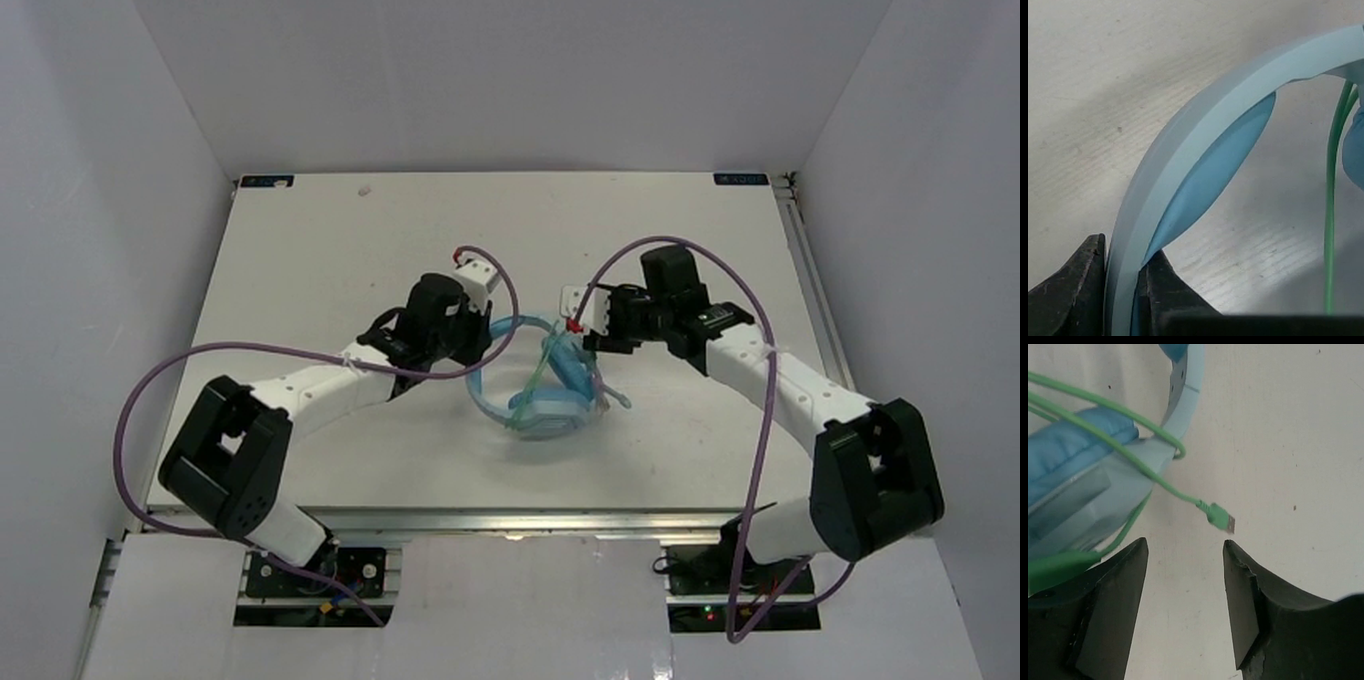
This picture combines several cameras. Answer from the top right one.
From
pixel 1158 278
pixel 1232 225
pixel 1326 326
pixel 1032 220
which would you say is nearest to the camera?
pixel 1326 326

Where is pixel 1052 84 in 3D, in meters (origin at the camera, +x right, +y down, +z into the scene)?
(-0.075, -0.044, 0.223)

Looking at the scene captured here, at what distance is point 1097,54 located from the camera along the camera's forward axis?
23.0 centimetres

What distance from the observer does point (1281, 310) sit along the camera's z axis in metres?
0.242

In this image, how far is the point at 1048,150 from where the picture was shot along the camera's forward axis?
0.717ft

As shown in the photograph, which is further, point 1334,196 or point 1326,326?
point 1334,196

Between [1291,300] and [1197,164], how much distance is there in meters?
0.159

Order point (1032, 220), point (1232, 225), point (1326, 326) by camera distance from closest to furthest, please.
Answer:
point (1326, 326) → point (1032, 220) → point (1232, 225)

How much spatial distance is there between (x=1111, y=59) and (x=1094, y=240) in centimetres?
12.3

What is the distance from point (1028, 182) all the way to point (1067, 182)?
0.020m

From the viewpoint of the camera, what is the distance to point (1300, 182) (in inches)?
9.93

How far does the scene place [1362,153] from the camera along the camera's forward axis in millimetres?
162

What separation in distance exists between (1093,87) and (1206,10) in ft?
0.252

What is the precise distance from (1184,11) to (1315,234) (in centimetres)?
14.3

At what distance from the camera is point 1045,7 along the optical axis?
0.226m

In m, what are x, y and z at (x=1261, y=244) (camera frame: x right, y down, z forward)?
(0.036, 0.042, 0.243)

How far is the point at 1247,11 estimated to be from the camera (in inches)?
10.03

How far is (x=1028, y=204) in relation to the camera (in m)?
0.213

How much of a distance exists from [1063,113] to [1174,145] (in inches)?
5.09

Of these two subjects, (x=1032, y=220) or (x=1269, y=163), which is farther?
(x=1269, y=163)

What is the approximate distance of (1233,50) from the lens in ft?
0.821

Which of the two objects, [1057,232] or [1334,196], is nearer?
[1057,232]

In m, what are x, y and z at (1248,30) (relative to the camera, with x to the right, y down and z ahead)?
(0.028, -0.076, 0.254)
